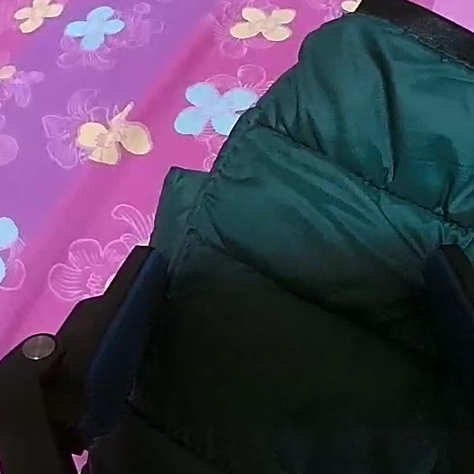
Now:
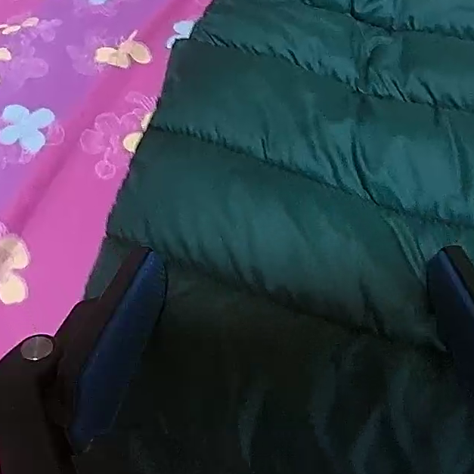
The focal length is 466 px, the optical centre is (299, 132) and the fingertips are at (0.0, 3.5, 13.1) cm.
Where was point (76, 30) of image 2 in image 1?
[58, 91]
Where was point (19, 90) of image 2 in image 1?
out of view
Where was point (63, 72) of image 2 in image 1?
[36, 159]
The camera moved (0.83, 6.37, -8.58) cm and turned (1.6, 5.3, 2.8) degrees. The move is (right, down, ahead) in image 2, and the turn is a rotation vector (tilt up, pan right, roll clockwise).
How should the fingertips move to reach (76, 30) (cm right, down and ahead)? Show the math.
Match in image 1: (58, 91)
Lens distortion: too large to triangulate
Estimated depth ≈ 30.0 cm
Right of the camera ≈ -15.9 cm
Down from the camera ≈ -7.3 cm
Offset = (right, down, depth) − fingertips = (-15.9, -7.3, 30.0) − (0.0, 3.5, 13.1) = (-15.9, -10.8, 16.9) cm
Is that point where the fingertips would close? no
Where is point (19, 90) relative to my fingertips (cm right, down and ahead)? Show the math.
Match in image 1: out of view, so can't triangulate
Estimated depth ≈ 25.5 cm
Right of the camera ≈ -17.7 cm
Down from the camera ≈ -2.7 cm
Offset = (right, down, depth) − fingertips = (-17.7, -2.7, 25.5) − (0.0, 3.5, 13.1) = (-17.7, -6.2, 12.4) cm
Is that point where the fingertips would close? no
